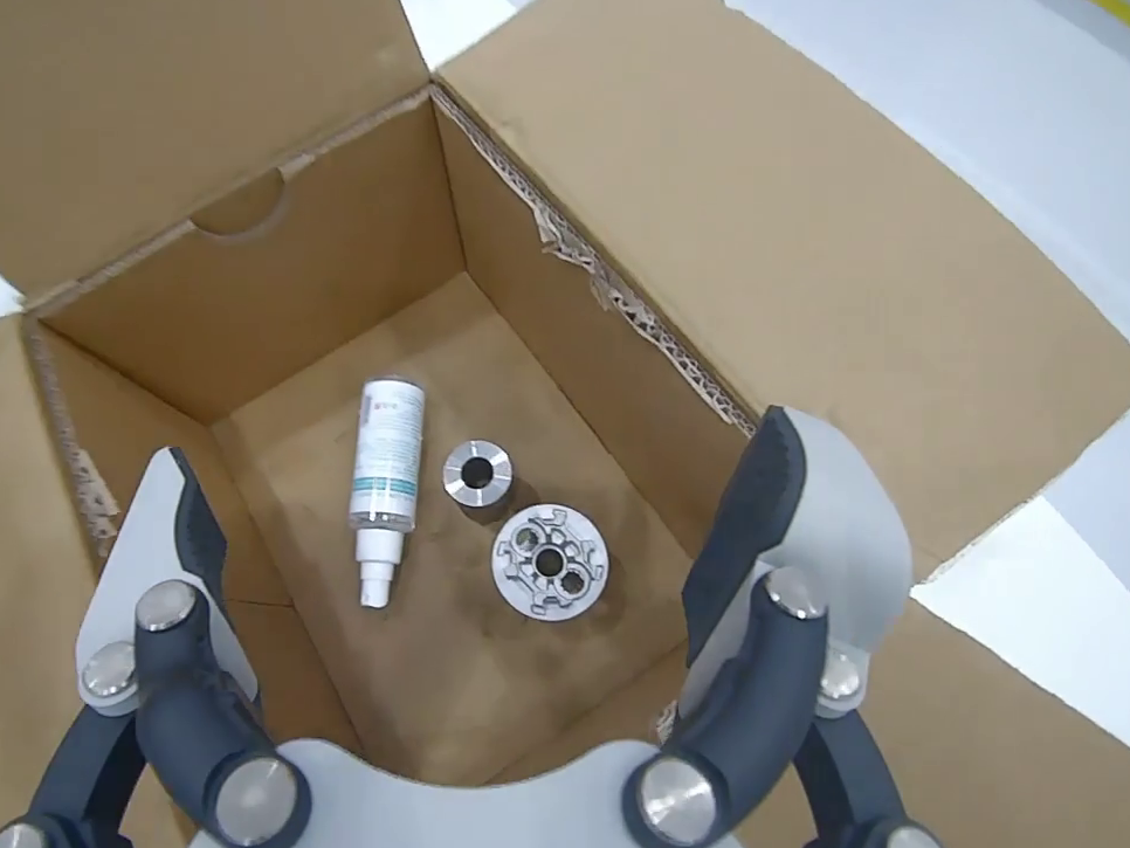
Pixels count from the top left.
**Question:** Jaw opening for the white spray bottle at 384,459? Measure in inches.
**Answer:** 1.4

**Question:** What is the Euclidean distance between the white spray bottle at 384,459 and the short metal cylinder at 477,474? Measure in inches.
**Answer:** 2.1

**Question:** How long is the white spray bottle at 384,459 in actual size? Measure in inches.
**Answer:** 5.1

